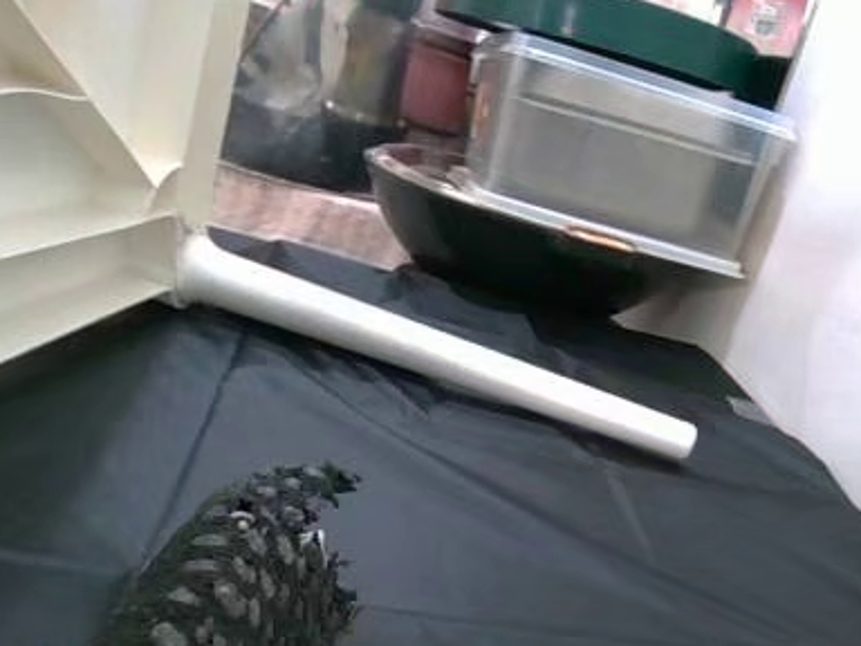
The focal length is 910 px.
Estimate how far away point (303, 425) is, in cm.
50.1
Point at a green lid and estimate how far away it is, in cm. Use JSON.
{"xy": [617, 25], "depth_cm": 77.7}
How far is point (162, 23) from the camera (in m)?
0.453
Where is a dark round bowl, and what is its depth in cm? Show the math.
Location: (458, 234)
Edges: (374, 179), (632, 304)
Span in the image = √((632 − 374)² + (304 − 179)²) = 287 px
True span ≈ 28.7 cm
Distance from the camera = focal length × true span / span in the image = 910 × 28.7 / 287 = 91.0 cm
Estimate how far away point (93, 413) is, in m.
0.440
